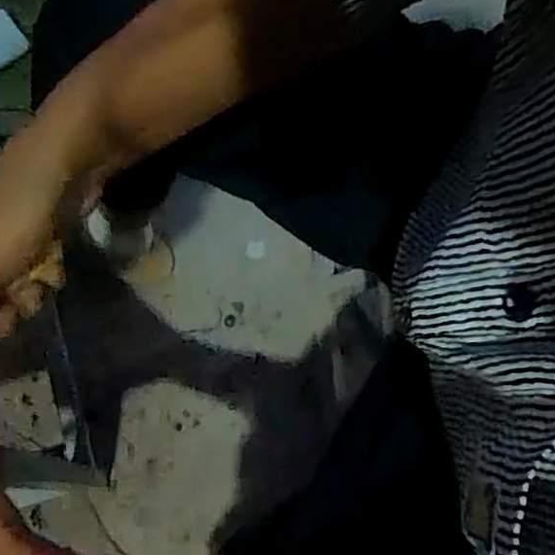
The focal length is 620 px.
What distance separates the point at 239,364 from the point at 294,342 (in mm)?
81

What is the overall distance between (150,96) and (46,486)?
59.1cm

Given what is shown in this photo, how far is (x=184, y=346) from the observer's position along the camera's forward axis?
83.6 centimetres

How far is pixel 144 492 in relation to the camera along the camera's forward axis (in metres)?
0.764

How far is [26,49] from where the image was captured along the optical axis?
3.153 feet

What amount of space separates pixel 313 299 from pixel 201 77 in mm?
561

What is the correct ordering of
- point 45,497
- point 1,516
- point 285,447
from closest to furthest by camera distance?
point 1,516 < point 45,497 < point 285,447

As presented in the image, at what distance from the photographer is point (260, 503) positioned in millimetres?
775

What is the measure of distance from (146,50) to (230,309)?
574mm

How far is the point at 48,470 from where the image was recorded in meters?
0.744

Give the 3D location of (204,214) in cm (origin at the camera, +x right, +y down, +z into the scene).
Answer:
(-10.5, -8.7, 87.6)

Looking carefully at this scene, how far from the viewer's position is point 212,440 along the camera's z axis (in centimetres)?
80.3

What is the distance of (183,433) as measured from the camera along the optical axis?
2.632 feet

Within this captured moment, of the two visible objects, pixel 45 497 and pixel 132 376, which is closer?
pixel 45 497

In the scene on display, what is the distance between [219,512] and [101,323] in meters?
0.294

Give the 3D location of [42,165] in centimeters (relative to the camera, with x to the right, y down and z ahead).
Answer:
(-11.6, -5.4, 30.1)

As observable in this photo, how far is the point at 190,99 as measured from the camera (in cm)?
32.9

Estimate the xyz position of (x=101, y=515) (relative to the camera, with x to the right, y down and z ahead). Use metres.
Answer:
(-0.223, 0.300, 0.743)

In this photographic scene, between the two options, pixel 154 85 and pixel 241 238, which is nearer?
pixel 154 85

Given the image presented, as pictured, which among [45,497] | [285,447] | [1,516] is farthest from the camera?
[285,447]

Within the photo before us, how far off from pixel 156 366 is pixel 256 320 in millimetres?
150

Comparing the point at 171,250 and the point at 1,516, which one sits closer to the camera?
the point at 1,516

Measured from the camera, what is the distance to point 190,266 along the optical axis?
0.863 meters
